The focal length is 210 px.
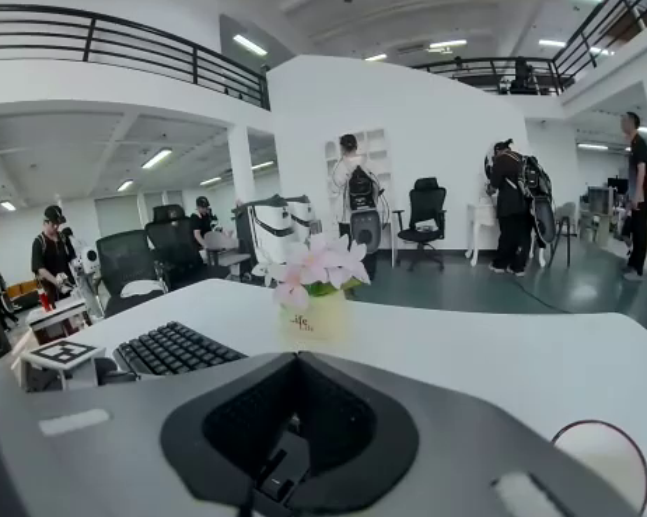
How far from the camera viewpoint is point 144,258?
1.430 m

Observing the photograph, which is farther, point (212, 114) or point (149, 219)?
point (149, 219)

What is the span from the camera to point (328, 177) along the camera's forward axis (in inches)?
120.72

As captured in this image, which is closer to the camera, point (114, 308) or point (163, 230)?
point (114, 308)

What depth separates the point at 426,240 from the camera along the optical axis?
2356 millimetres

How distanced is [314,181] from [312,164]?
26.9cm

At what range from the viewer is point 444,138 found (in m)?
2.353

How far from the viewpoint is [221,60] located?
7.593 ft

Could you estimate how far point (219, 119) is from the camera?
7.658 ft

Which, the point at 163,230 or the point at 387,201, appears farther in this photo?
the point at 387,201

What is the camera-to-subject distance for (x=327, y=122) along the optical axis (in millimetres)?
2869

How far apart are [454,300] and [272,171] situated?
526.4 centimetres

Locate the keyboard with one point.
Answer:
[171, 349]

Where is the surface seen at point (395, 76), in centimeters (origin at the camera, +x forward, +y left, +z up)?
(231.1, -106.4, 247.5)

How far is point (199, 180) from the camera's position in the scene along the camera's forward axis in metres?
4.752

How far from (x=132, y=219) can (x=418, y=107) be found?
6.915m

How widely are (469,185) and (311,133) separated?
2.386 m

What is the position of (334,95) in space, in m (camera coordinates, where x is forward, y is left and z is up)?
(2.703, -0.214, 2.433)
